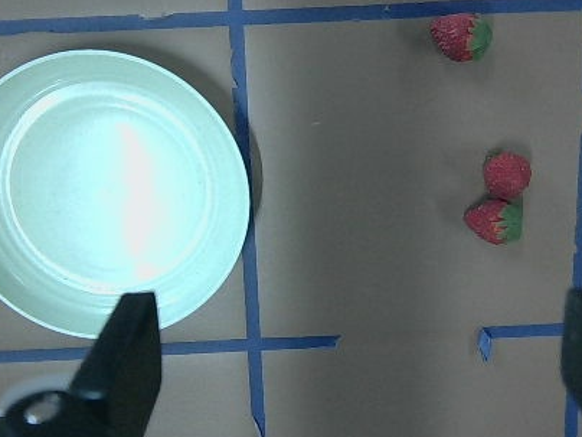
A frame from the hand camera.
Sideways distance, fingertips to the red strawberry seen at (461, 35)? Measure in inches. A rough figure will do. 3 inches to the right
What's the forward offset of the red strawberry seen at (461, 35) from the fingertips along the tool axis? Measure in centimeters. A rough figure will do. ~28 centimeters
